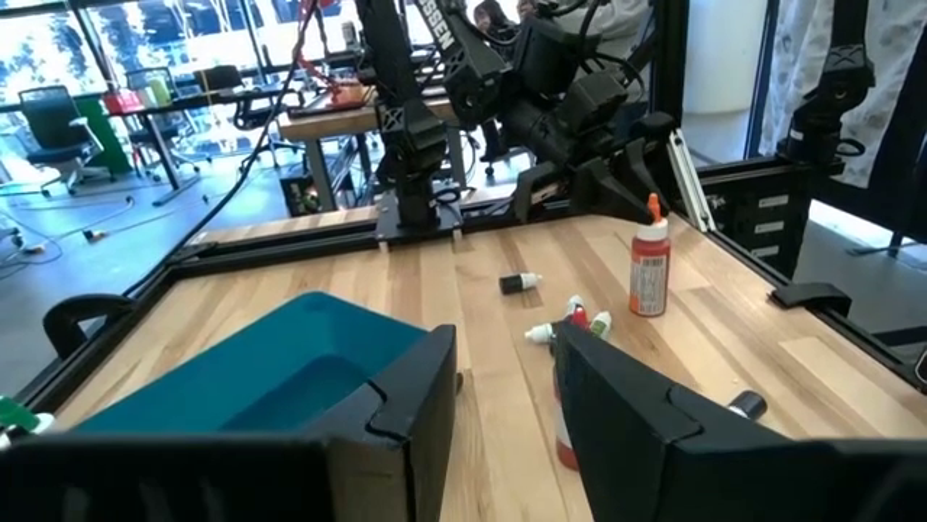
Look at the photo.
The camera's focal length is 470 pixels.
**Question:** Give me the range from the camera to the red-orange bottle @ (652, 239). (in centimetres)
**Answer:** 42.3 centimetres

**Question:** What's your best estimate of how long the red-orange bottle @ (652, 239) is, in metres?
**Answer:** 0.118 metres

